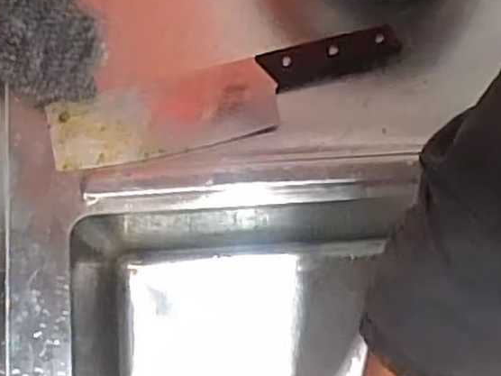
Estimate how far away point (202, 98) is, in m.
0.599
